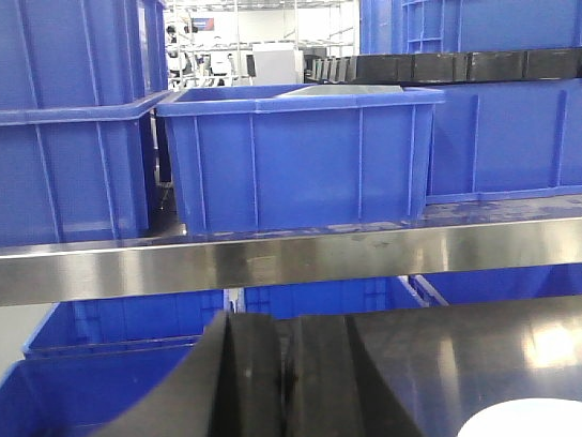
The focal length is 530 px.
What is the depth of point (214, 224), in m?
0.670
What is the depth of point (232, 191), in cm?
66.1
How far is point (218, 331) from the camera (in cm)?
10.6
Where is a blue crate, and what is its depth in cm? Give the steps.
Position in the image: (263, 161)
Edge pixels: (171, 162), (428, 150)
Size in pixels = sqrt((428 - 171)^2 + (162 - 150)^2) = 257 px
Physical size: about 32.2 cm
Distance = focal length * physical size / size in pixels = 530 * 32.2 / 257 = 66.4 cm
